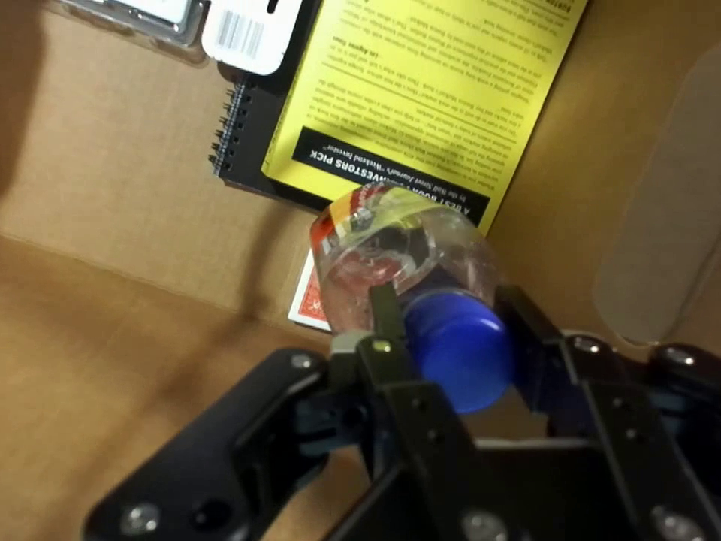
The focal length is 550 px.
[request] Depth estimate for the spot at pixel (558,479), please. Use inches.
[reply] 3.5
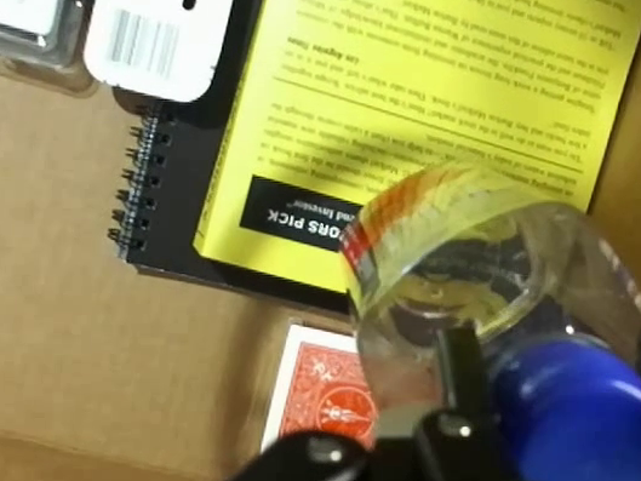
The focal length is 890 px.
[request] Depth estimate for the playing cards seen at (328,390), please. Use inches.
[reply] 14.3
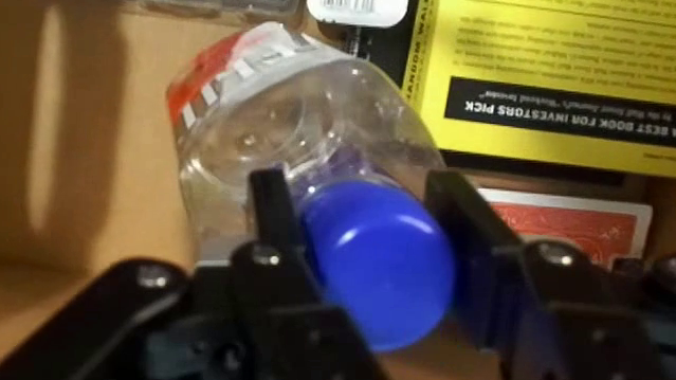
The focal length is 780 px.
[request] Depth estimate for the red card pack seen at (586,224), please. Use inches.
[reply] 16.4
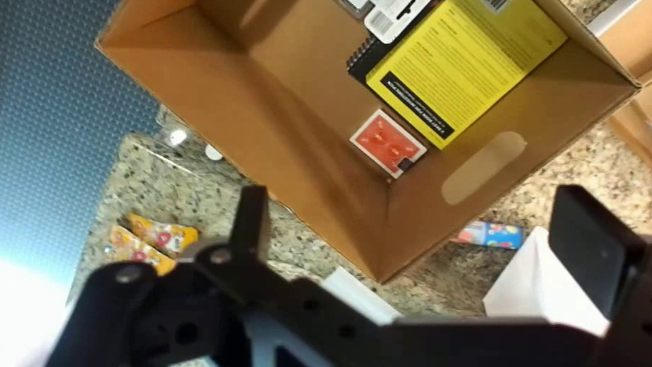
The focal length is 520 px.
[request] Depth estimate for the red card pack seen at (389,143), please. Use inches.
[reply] 29.4
